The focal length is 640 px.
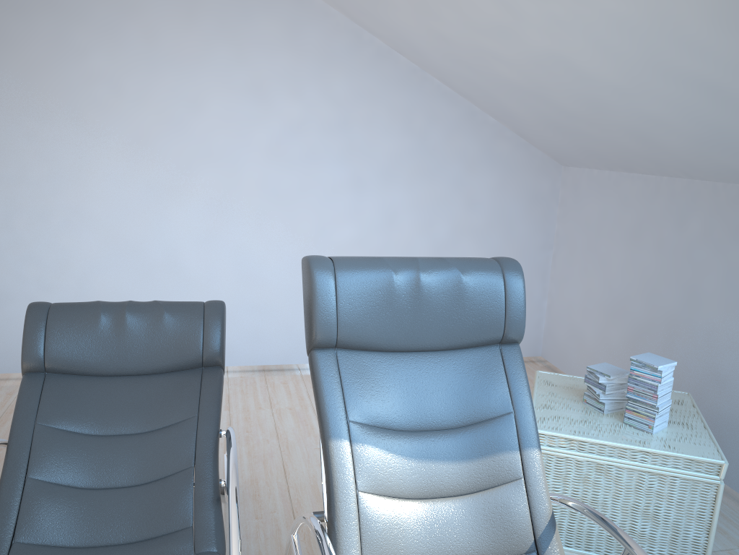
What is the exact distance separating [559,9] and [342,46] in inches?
78.5

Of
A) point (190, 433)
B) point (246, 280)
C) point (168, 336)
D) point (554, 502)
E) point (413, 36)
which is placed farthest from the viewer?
point (246, 280)

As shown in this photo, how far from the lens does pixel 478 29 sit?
3.06m

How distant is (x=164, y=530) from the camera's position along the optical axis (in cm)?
202

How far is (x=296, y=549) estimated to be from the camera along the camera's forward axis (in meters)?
2.09

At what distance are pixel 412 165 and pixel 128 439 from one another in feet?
9.19

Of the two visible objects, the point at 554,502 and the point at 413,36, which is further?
the point at 413,36

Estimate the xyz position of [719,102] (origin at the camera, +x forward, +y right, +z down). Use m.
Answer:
(2.42, 1.32, -0.66)

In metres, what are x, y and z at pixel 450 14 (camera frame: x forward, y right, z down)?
(3.08, 0.39, -1.26)

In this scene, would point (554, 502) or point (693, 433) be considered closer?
point (554, 502)

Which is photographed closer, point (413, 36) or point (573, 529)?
point (573, 529)

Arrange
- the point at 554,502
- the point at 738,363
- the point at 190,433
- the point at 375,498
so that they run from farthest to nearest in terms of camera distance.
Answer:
the point at 738,363, the point at 190,433, the point at 554,502, the point at 375,498

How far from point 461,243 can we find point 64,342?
9.58 feet

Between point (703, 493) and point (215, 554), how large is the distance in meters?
1.83

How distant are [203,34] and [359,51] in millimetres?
982

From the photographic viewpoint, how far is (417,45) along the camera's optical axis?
12.6 ft

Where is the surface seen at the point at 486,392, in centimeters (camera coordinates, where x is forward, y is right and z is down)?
(204, 37, 37)

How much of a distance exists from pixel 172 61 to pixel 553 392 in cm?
293

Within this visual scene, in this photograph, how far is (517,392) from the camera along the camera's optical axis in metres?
2.05

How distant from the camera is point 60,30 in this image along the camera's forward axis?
3.75 metres

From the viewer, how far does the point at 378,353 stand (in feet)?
6.73

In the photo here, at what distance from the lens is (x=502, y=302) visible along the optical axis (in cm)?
211

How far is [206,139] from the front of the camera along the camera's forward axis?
4.07 m
